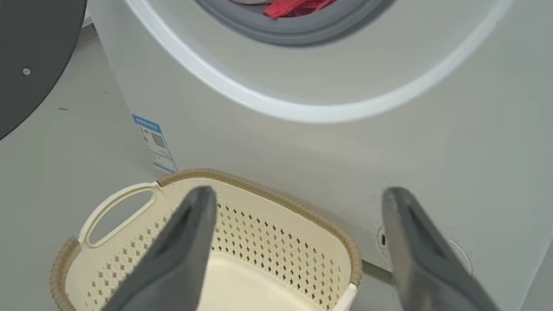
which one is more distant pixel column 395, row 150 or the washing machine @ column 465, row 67 pixel column 395, row 150
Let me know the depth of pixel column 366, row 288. ~52.5 centimetres
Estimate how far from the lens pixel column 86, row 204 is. ~69.5 centimetres
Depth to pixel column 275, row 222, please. ~48.5 centimetres
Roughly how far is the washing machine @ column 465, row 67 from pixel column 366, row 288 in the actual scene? ~31.7 centimetres
